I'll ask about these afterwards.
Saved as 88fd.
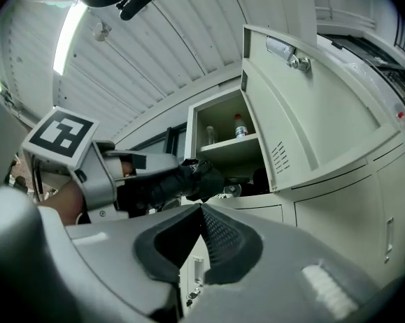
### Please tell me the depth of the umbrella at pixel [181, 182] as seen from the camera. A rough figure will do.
about 17 cm

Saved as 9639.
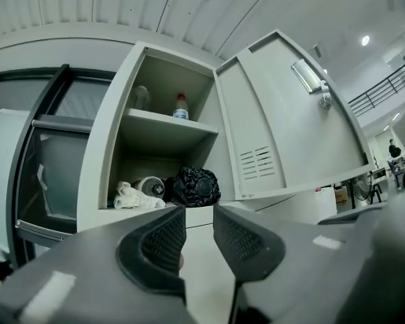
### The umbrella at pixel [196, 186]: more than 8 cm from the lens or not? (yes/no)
yes

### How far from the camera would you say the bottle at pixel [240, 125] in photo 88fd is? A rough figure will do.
about 49 cm

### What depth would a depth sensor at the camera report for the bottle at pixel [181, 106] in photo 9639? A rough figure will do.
about 42 cm

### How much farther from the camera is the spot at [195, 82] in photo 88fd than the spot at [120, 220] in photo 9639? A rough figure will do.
106 cm

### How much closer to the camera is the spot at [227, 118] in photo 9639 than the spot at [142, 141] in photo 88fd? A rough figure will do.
176 cm

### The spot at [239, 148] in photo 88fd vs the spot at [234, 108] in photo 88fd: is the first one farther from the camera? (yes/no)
no

